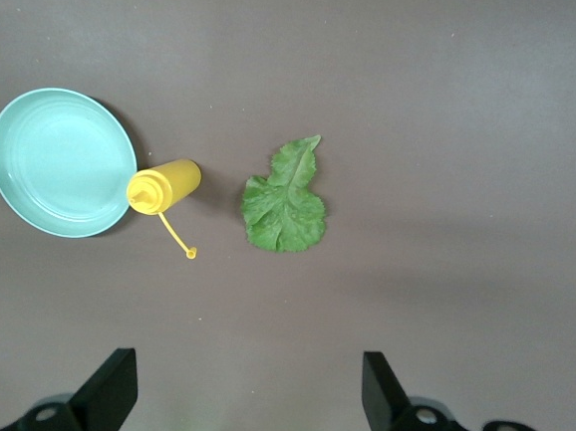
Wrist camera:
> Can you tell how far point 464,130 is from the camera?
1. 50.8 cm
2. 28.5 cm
1. 50.8 cm
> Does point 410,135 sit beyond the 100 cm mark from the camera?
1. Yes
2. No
2. No
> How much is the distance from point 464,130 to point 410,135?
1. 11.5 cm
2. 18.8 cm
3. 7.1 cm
3. 7.1 cm
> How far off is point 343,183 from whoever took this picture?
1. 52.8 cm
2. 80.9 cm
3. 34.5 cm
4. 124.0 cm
1. 52.8 cm
